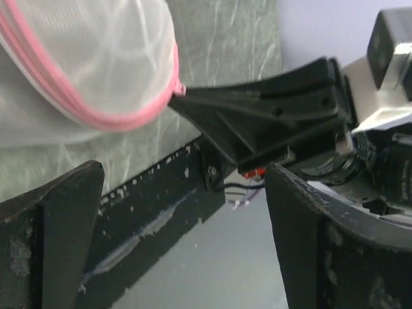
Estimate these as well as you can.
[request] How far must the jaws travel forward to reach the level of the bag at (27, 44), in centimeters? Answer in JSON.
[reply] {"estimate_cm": 4}
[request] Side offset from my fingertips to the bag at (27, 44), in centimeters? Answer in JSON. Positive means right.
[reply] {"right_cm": -7}
